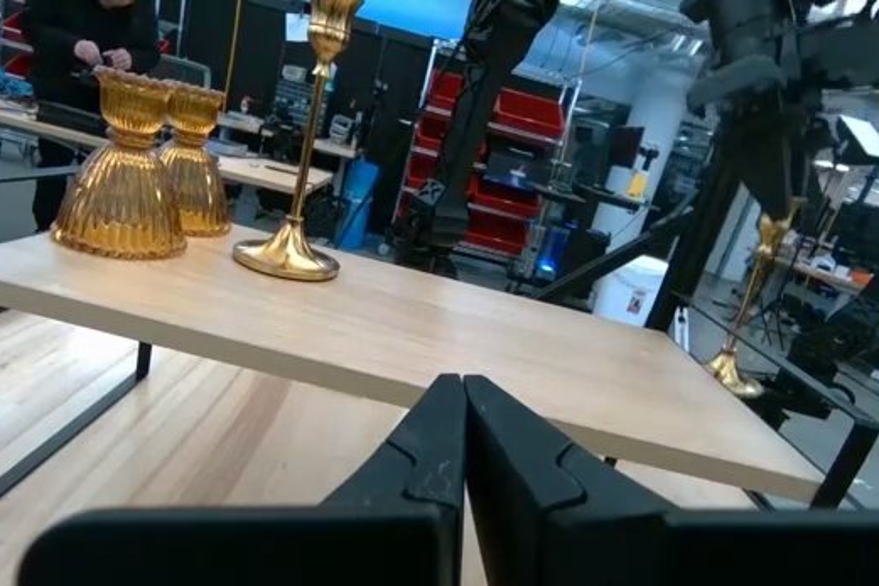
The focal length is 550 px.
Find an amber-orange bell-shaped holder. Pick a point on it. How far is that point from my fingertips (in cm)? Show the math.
Where the fingertips would meet: at (465, 404), depth ~ 11.0 cm
Amber-orange bell-shaped holder: at (118, 218), depth ~ 28.5 cm
Forward = object depth - fingertip depth = 28.5 - 11.0 = 17.5 cm
Right of the fingertips ~ -16.5 cm
Down from the fingertips ~ -6.7 cm
Total distance = sqrt(forward**2 + right**2 + down**2) = sqrt(17.5**2 + (-16.5)**2 + (-6.7)**2) = 25.0 cm
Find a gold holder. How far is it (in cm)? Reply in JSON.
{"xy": [191, 162], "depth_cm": 35.5}
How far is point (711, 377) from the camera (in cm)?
34.2
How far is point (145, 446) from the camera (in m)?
0.374
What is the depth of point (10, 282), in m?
0.225
